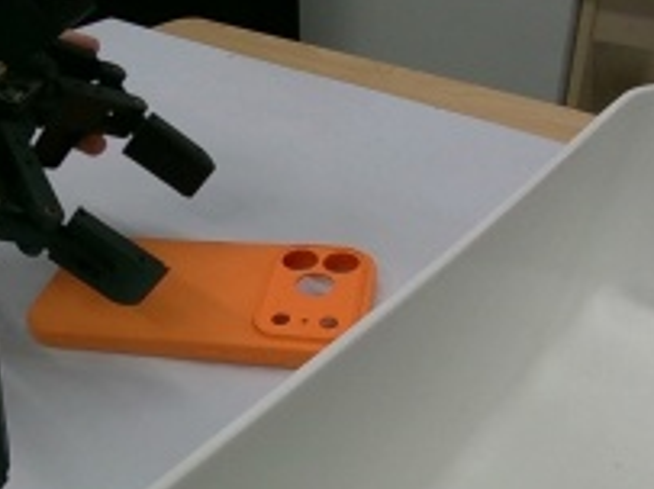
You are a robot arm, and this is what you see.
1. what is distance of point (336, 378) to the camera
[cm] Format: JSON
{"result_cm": 15.6}
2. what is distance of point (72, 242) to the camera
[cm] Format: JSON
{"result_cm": 24.8}
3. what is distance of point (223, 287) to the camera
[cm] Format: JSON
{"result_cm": 31.1}
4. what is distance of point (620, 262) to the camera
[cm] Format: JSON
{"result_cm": 29.6}
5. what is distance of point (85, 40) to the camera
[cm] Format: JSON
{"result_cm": 32.4}
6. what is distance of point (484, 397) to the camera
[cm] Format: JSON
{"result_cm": 24.1}
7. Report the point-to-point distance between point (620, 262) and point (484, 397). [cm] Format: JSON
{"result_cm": 9.7}
